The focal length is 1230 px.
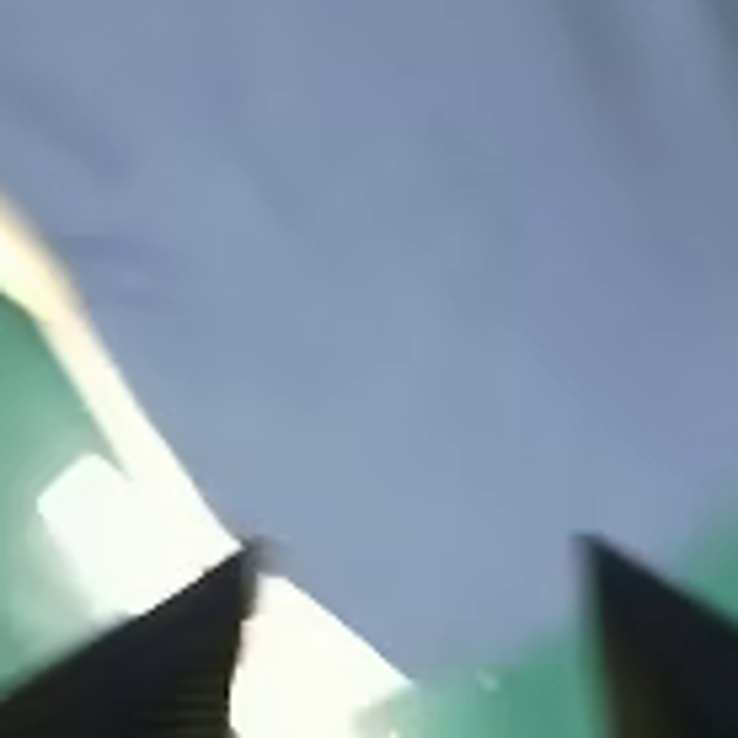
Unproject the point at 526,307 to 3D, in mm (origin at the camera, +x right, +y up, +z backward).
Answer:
(48, 19, -376)

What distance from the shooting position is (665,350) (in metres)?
0.372

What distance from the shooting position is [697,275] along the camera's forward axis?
1.206 ft

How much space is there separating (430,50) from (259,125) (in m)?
0.057

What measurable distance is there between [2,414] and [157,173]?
0.097 m

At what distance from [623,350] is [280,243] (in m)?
0.111

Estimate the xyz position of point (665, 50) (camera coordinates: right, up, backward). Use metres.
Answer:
(0.087, 0.093, -0.361)

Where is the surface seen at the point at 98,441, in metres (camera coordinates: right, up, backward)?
(-0.089, -0.024, -0.403)

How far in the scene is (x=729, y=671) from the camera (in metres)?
0.127

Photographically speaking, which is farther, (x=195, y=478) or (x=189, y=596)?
(x=195, y=478)

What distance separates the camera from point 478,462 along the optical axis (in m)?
0.384

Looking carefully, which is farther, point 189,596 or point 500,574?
point 500,574

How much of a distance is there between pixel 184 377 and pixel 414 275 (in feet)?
0.268

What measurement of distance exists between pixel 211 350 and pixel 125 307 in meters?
0.031

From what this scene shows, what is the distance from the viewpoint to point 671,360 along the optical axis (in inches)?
14.63

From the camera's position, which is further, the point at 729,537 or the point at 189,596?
the point at 729,537

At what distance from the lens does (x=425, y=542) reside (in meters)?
0.390

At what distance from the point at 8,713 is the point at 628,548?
11.58 inches

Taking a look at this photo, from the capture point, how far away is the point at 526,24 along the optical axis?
367 millimetres

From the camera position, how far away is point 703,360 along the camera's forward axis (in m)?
0.370

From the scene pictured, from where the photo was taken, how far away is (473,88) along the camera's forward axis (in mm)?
371
